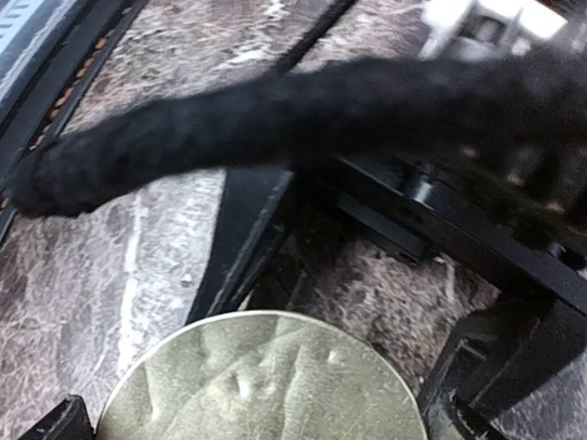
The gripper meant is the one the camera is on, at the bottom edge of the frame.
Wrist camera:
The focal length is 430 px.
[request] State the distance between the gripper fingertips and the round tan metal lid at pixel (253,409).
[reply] 0.5 cm
